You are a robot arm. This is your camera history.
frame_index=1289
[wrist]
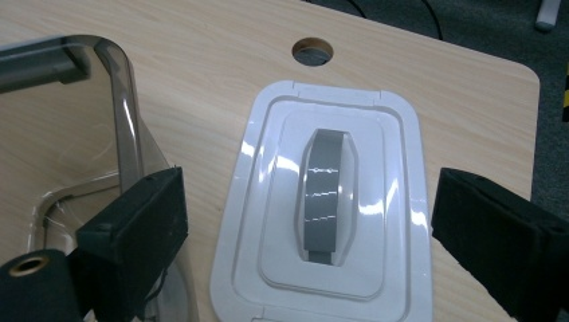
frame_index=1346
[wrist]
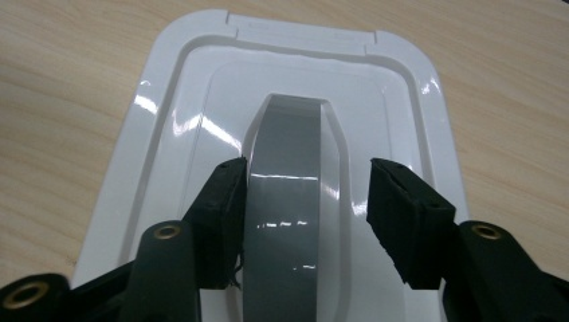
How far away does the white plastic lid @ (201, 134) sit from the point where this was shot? Its depth is about 14.7 centimeters.
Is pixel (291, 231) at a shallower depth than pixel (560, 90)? Yes
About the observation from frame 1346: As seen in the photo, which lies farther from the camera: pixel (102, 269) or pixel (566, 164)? That would be pixel (566, 164).
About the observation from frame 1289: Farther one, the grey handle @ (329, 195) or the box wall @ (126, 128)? The grey handle, I'd say.
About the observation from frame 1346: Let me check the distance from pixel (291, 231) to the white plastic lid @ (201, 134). I get 8.7 centimeters.
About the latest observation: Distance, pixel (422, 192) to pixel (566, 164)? My estimate is 16.3 centimeters.
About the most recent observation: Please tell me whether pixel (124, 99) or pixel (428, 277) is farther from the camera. The farther one is pixel (124, 99).
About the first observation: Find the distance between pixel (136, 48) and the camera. It's 35.6 centimeters away.
